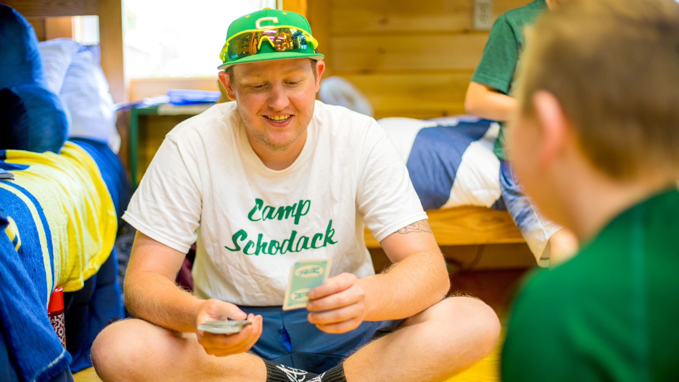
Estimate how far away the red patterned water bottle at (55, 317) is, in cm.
132.9
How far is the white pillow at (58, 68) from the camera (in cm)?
215.0
